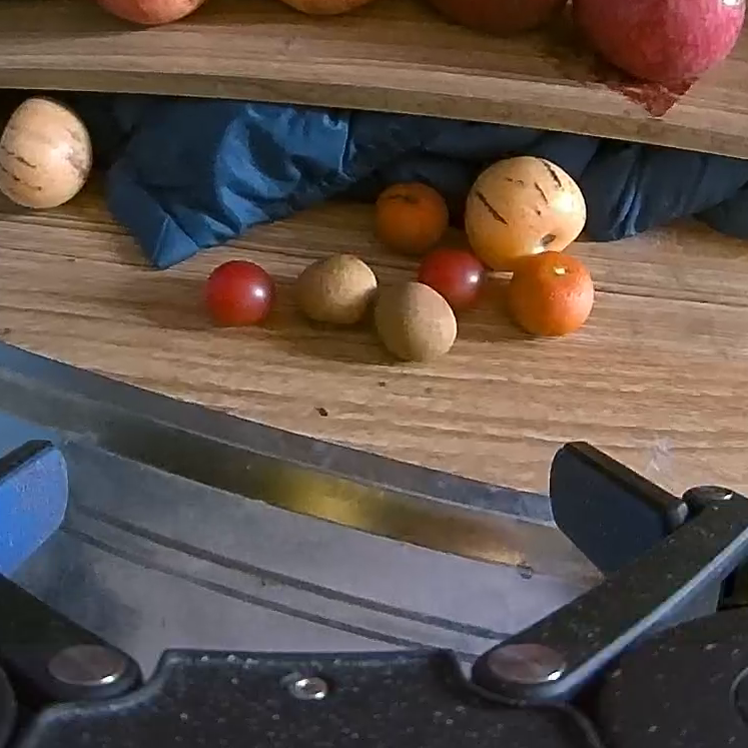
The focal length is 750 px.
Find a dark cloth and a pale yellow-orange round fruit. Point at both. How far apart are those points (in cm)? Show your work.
Dark cloth: pixel (201, 172), depth ≈ 29.8 cm
Pale yellow-orange round fruit: pixel (46, 154), depth ≈ 30.0 cm
Difference in the image plane ≈ 6.8 cm
Depth difference = 30.0 - 29.8 = 0.2 cm
Straight-line distance = sqrt(difference in the image plane^2 + depth difference^2) = sqrt(6.8^2 + 0.2^2) = 6.8 cm
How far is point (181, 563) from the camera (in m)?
0.220
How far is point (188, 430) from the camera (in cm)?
23.6
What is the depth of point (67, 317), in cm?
28.9
